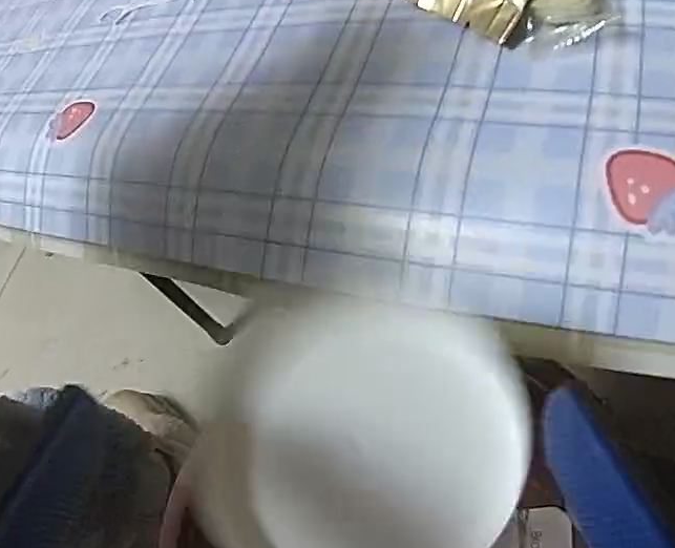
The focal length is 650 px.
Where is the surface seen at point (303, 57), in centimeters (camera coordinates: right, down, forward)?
(-1.4, -8.8, 25.3)

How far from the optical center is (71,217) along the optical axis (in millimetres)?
281

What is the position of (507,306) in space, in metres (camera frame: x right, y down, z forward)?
(0.050, 0.010, 0.188)

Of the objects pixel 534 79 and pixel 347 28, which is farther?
pixel 347 28

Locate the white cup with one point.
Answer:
(362, 464)

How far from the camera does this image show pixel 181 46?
0.291 meters

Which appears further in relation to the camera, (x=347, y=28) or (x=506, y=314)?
(x=347, y=28)

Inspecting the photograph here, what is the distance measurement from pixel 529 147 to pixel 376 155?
2.02 inches

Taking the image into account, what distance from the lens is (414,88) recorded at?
22.3cm

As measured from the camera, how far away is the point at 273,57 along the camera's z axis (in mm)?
260

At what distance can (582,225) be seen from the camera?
17.9cm

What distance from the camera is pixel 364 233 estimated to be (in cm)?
21.0

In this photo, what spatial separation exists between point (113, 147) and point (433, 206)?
149mm

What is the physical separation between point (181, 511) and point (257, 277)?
0.186 metres

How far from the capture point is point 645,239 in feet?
0.558

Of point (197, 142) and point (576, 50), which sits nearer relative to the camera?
point (576, 50)

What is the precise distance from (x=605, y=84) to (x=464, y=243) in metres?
0.073

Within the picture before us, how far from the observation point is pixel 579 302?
0.584 feet
